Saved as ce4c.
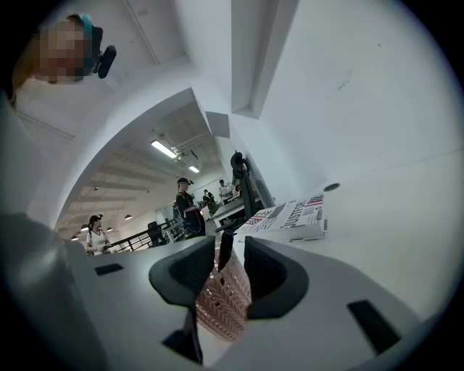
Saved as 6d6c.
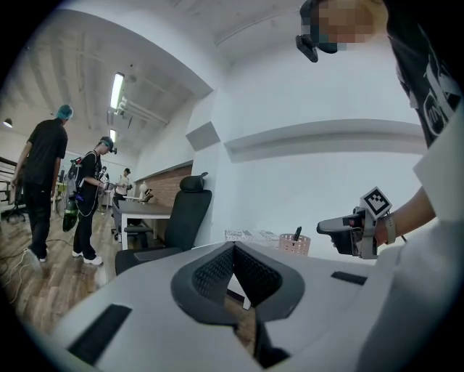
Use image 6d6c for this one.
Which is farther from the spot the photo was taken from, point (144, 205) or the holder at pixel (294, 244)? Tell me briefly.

Point (144, 205), I'd say.

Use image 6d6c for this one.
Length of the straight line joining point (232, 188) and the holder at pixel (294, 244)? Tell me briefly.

I'd say 83 cm.

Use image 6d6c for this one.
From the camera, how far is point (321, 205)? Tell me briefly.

Its depth is about 60 cm.

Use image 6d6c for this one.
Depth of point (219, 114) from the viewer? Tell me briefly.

I'd say 95 cm.

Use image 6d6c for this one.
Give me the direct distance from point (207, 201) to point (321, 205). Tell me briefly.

Straight line: 77 cm.

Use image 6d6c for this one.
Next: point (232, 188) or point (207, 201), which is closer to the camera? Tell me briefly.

It's point (207, 201).

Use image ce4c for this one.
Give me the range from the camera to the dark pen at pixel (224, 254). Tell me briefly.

It's 10 cm away.

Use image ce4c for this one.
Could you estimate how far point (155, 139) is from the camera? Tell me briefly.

Maybe 247 cm.

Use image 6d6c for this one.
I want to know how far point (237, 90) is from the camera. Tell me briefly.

I'd estimate 104 cm.

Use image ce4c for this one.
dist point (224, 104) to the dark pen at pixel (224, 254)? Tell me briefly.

roughly 102 cm

